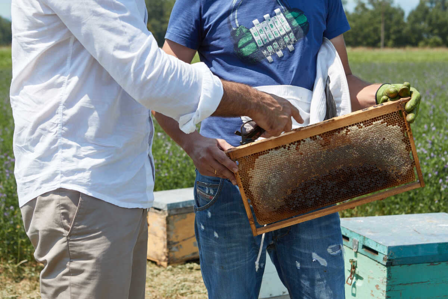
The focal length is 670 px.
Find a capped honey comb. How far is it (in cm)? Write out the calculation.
Pixel: (326, 166)
Endpoints: (241, 193), (412, 139)
Size in the image = sqrt((412 - 241)^2 + (193 - 139)^2) = 179 px
True size ≈ 43.9 cm
Depth = focal length * true size / size in the image = 670 * 43.9 / 179 = 164.3 cm
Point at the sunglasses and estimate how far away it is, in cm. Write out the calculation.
Pixel: (249, 132)
Endpoints: (241, 136), (260, 127)
Size in the image = sqrt((260 - 241)^2 + (136 - 127)^2) = 21 px
True size ≈ 5.3 cm
Depth = focal length * true size / size in the image = 670 * 5.3 / 21 = 169.1 cm
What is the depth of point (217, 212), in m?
1.71
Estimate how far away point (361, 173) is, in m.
1.69
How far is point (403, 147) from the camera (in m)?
1.68
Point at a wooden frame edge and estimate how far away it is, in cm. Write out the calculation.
Pixel: (315, 128)
Endpoints: (226, 154), (408, 100)
Size in the image = sqrt((408 - 226)^2 + (154 - 100)^2) = 190 px
True size ≈ 44.5 cm
Depth = focal length * true size / size in the image = 670 * 44.5 / 190 = 156.9 cm
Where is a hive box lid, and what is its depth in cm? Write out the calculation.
Pixel: (174, 199)
Endpoints: (154, 201), (194, 197)
Size in the image = sqrt((194 - 154)^2 + (201 - 197)^2) = 40 px
True size ≈ 17.8 cm
Depth = focal length * true size / size in the image = 670 * 17.8 / 40 = 298.1 cm
